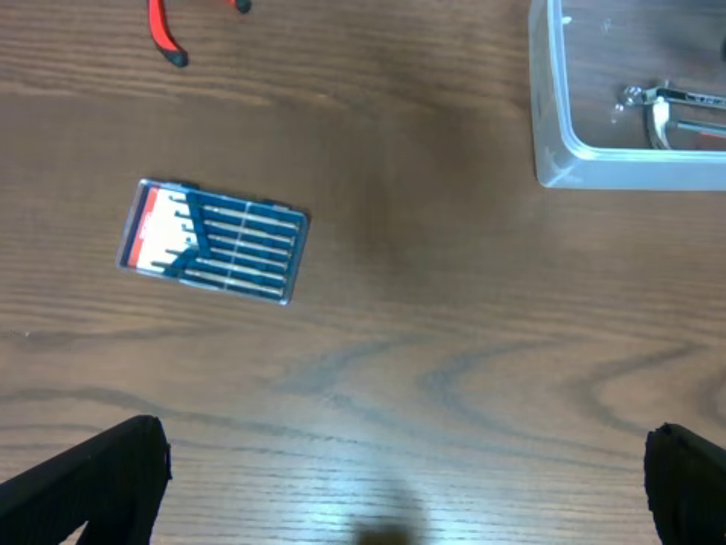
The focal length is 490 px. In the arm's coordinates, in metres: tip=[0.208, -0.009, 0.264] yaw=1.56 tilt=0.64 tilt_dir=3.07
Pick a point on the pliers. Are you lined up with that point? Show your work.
Pliers: pixel (171, 50)
Spot straight below the gripper: (391, 384)
Gap right in the image: about -0.182 m
Gap up in the image: about 0.259 m
Image right, in the arm's axes = (cos(yaw), sin(yaw)) = (cos(1.56), sin(1.56)) = (0.011, 1.000)
Image up, in the arm's axes = (-sin(yaw), cos(yaw)) = (-1.000, 0.011)
Move = gap right * image right + gap up * image up = -0.182 * (0.011, 1.000) + 0.259 * (-1.000, 0.011) = (-0.261, -0.179) m
New position = tip + move = (0.208, -0.009) + (-0.261, -0.179) = (-0.053, -0.188) m
Distance to move = sqrt((-0.261)^2 + (-0.179)^2) = 0.316 m
Lined up (within 0.02 m)? 0.316 >= 0.02, so no
